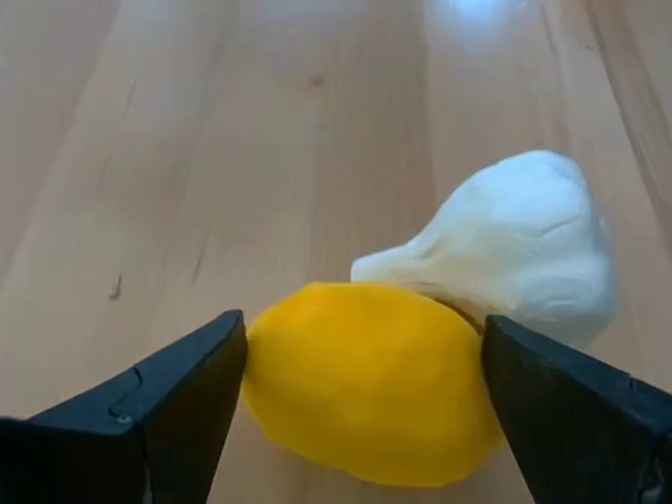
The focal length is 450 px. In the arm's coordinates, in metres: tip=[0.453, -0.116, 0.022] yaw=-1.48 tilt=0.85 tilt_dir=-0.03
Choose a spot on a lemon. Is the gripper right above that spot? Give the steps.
Lemon: at (366, 378)
Spot straight below the gripper: (352, 335)
Gap right in the picture: about 0.001 m
Gap up in the picture: about -0.012 m
Picture right, in the arm's axes = (cos(yaw), sin(yaw)) = (cos(-1.48), sin(-1.48)) = (0.091, -0.996)
Picture up, in the arm's axes = (-sin(yaw), cos(yaw)) = (0.996, 0.091)
Move = gap right * picture right + gap up * picture up = 0.001 * (0.091, -0.996) + (-0.012) * (0.996, 0.091) = (-0.012, -0.002) m
New position = tip + move = (0.453, -0.116) + (-0.012, -0.002) = (0.441, -0.118) m
Distance to move = sqrt((-0.012)^2 + (-0.002)^2) = 0.012 m
Lined up (within 0.02 m)? 0.012 < 0.02, so yes
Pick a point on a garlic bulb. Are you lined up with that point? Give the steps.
Garlic bulb: at (506, 266)
Spot straight below the gripper: (352, 335)
Gap right in the picture: about 0.037 m
Gap up in the picture: about 0.016 m
Picture right, in the arm's axes = (cos(yaw), sin(yaw)) = (cos(-1.48), sin(-1.48)) = (0.091, -0.996)
Picture up, in the arm's axes = (-sin(yaw), cos(yaw)) = (0.996, 0.091)
Move = gap right * picture right + gap up * picture up = 0.037 * (0.091, -0.996) + 0.016 * (0.996, 0.091) = (0.019, -0.035) m
New position = tip + move = (0.453, -0.116) + (0.019, -0.035) = (0.472, -0.151) m
Distance to move = sqrt(0.019^2 + (-0.035)^2) = 0.040 m
Lined up (within 0.02 m)? 0.040 >= 0.02, so no
